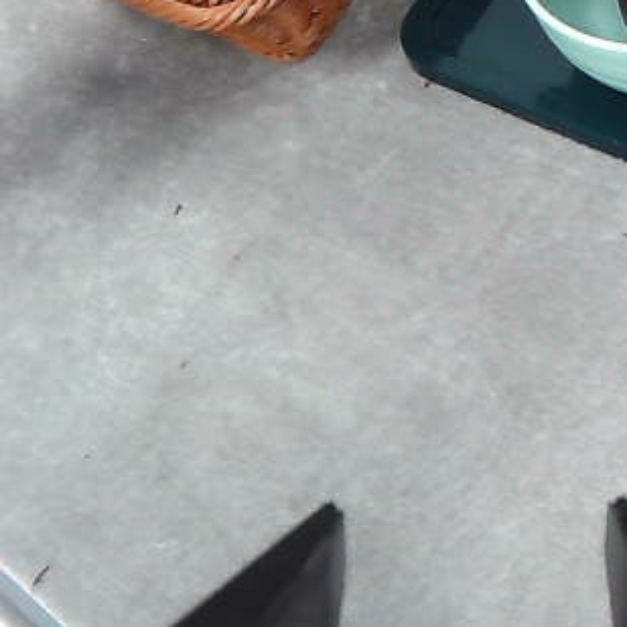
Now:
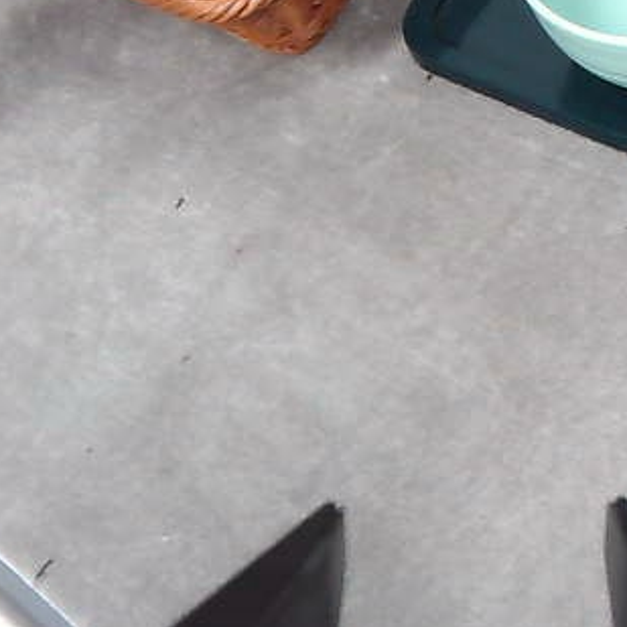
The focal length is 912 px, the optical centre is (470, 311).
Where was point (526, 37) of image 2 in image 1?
[524, 44]
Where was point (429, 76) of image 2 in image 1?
[427, 83]
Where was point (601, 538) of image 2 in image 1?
[599, 542]
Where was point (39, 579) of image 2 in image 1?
[36, 585]
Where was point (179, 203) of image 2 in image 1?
[177, 210]
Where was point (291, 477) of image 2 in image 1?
[288, 484]
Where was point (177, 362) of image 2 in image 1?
[175, 368]
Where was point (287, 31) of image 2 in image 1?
[285, 39]
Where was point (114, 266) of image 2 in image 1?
[113, 273]
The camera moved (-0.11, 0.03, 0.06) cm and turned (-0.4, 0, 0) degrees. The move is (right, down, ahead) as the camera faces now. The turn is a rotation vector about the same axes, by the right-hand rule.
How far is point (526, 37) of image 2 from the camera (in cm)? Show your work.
In image 1: (524, 44)
Lens distortion: small
With the camera's turn undone = (524, 44) rotated by (0.4, 0, 0) degrees = (524, 37)
Disparity in x = 524 - 526 = -2 px, too small to triangulate
Depth: about 38.7 cm
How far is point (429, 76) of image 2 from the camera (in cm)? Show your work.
In image 1: (427, 83)
Lens distortion: small
With the camera's turn undone = (427, 83) rotated by (0.4, 0, 0) degrees = (427, 76)
Disparity in x = 427 - 429 = -2 px, too small to triangulate
Depth: about 39.6 cm
